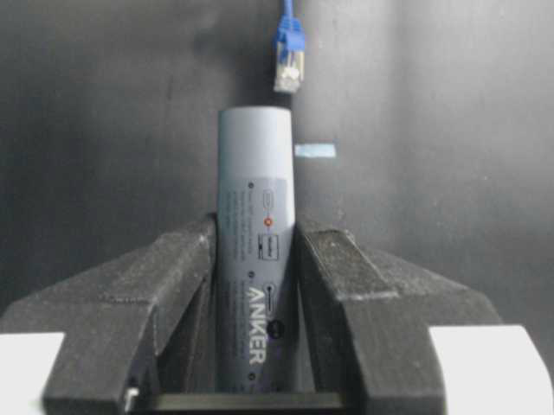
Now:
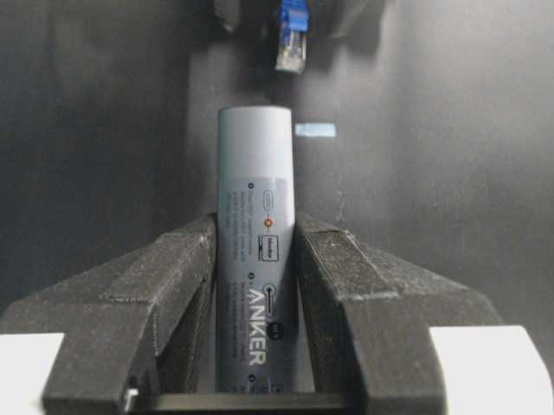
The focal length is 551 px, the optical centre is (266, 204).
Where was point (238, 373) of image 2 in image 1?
moved
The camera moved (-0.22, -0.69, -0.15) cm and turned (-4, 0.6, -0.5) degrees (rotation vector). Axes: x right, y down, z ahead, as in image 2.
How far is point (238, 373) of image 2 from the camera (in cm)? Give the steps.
Match in image 1: it moved, so can't triangulate
Depth ≈ 13.2 cm
